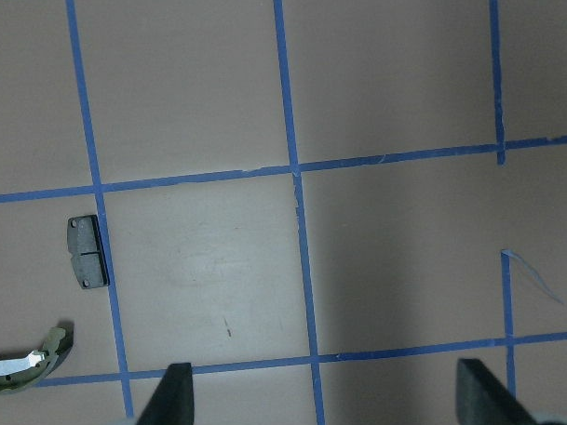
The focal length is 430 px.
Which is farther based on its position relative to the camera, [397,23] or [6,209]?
[6,209]

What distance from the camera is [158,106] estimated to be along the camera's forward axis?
0.51m

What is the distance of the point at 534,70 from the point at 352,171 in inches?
9.41

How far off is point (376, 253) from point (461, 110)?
0.20 metres

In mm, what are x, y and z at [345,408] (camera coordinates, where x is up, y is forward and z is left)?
(-249, 544, -79)

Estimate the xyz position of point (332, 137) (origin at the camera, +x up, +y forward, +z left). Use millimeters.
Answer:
(89, 510, -58)

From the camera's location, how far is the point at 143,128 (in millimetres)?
516

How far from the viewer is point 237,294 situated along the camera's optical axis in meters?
0.53

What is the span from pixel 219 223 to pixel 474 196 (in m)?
0.31

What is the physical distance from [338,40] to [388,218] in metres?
0.22

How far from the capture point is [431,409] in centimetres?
54.1

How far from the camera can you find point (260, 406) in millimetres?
547

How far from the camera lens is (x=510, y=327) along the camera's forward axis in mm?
527

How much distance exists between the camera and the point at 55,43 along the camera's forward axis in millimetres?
508

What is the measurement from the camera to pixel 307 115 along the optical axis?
0.51 m

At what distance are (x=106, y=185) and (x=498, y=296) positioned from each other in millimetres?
495

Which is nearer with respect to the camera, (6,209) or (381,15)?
(381,15)

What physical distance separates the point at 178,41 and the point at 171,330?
0.35 metres

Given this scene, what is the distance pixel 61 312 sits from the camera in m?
0.54

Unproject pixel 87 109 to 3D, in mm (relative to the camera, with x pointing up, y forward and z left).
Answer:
(123, 515, 232)
